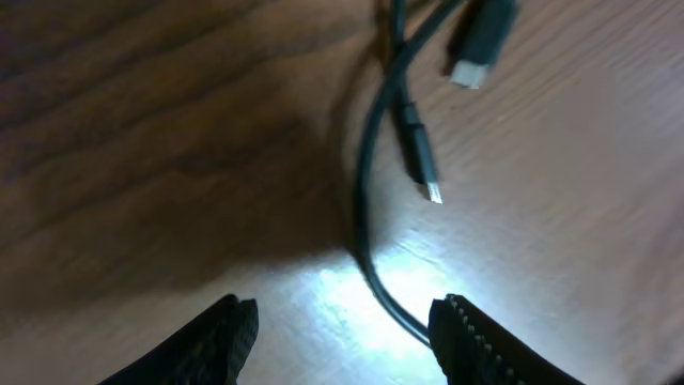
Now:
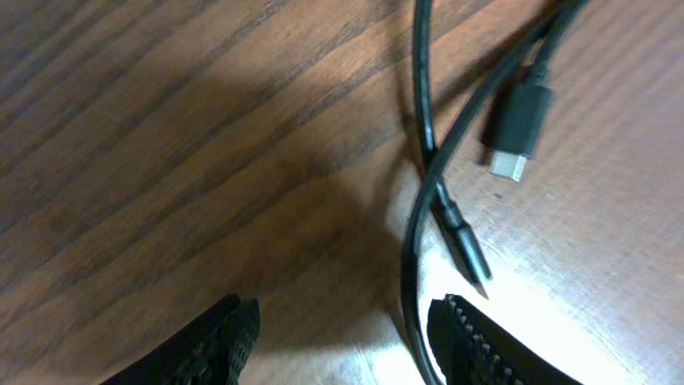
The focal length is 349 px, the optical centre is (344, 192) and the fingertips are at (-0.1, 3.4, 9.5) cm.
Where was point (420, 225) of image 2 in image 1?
[377, 123]
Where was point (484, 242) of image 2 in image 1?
[435, 149]
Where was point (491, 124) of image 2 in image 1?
[458, 36]
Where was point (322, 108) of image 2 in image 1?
out of view
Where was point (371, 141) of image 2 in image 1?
[342, 30]
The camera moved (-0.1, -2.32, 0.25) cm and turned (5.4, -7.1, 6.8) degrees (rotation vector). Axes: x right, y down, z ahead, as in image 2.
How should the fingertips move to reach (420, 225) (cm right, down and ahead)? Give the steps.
Match in image 1: (377, 123)
Lens distortion: small
Without the rotation = (377, 123) rotated by (-5.4, 7.1, -6.8) degrees = (414, 150)
Shift in y = 150 - 225 = -75 px
Pixels from centre = 150 - 192 = -42 px
Depth = (focal length * move down - pixels from centre * move ahead) / shift = (349 * (-2.32) - (-42) * 0.25) / (-75) = (-809.68 - (-10.5)) / (-75) = -799.18 / (-75) = 10.7 cm
Right of the camera = (x - centre x) * depth / focal length = (420 - 344) * 10.7 / 349 = 2.3 cm
Down from the camera = (y - centre y) * depth / focal length = (225 - 192) * 10.7 / 349 = 1.0 cm
From the fingertips = (right, down, depth) - fingertips = (2.3, 1.0, 10.7) - (-0.1, 3.4, 9.5) = (2.4, -2.4, 1.2) cm
Between the fingers? no
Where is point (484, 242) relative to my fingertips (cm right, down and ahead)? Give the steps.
Match in image 1: (435, 149)
Lens distortion: small
Without the rotation = (435, 149) rotated by (-5.4, 7.1, -6.8) degrees = (478, 168)
Shift in y = 168 - 242 = -74 px
Pixels from centre = 168 - 192 = -24 px
Depth = (focal length * move down - pixels from centre * move ahead) / shift = (349 * (-2.32) - (-24) * 0.25) / (-74) = (-809.68 - (-6)) / (-74) = -803.68 / (-74) = 10.9 cm
Right of the camera = (x - centre x) * depth / focal length = (484 - 344) * 10.9 / 349 = 4.4 cm
Down from the camera = (y - centre y) * depth / focal length = (242 - 192) * 10.9 / 349 = 1.6 cm
From the fingertips = (right, down, depth) - fingertips = (4.4, 1.6, 10.9) - (-0.1, 3.4, 9.5) = (4.5, -1.8, 1.4) cm
Between the fingers? no
